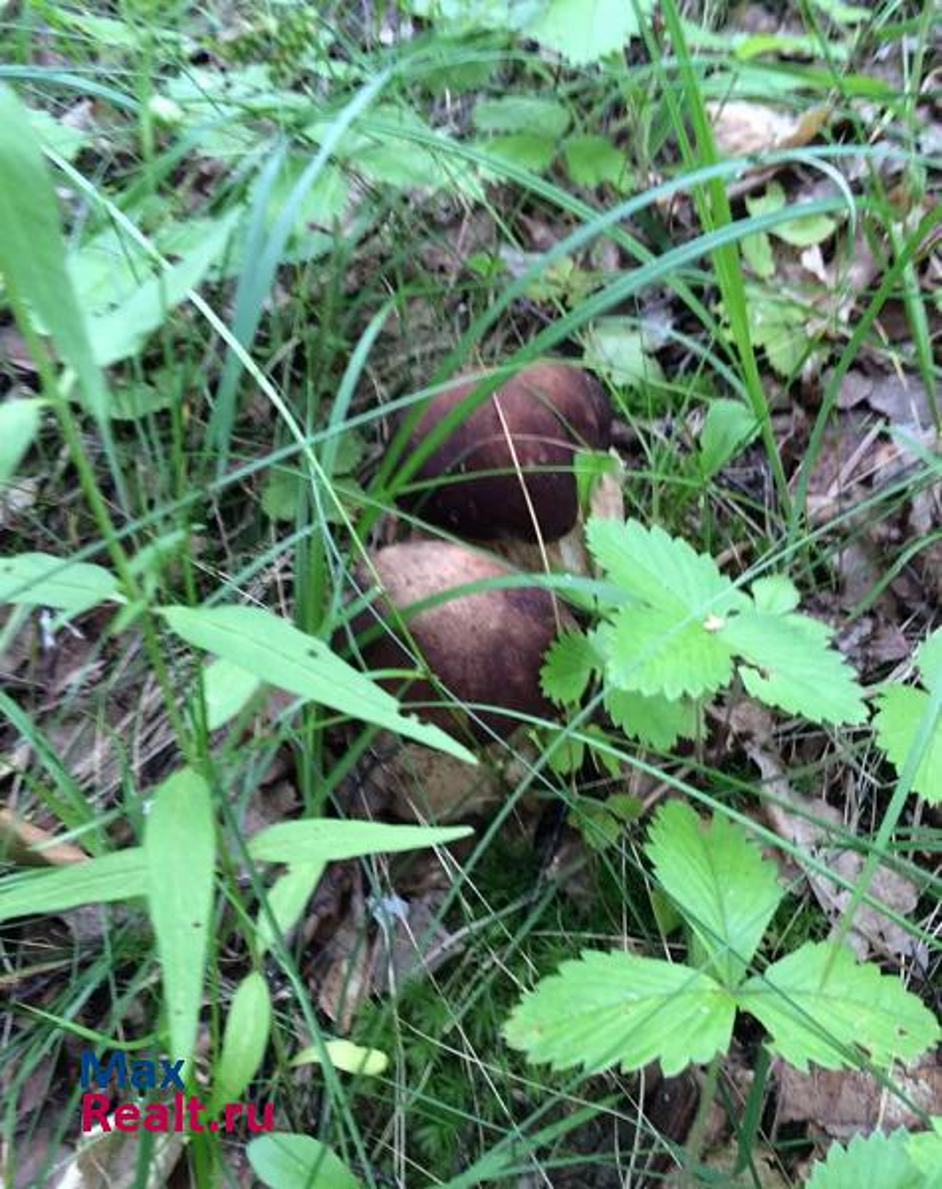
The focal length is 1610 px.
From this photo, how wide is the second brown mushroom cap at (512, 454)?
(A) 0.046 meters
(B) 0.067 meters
B
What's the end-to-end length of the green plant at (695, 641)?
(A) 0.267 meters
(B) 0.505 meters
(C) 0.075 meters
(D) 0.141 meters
C
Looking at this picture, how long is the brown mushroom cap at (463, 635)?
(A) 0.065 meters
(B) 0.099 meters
A
